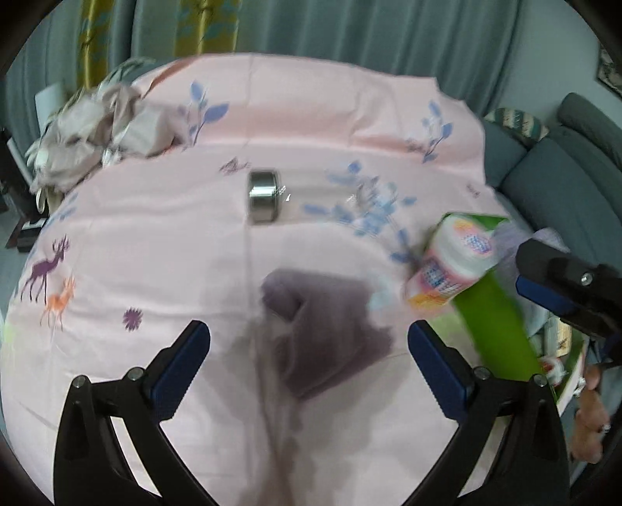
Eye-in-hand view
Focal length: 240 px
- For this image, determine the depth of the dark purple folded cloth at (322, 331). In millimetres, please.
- I'd estimate 176 mm.
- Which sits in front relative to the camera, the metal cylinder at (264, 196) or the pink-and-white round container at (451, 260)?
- The pink-and-white round container, it seems.
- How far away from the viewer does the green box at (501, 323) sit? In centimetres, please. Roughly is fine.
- Approximately 18 cm.
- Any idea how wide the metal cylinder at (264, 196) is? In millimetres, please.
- My estimate is 35 mm.
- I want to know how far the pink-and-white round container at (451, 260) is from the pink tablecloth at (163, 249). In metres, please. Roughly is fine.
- It comes to 0.30 m.
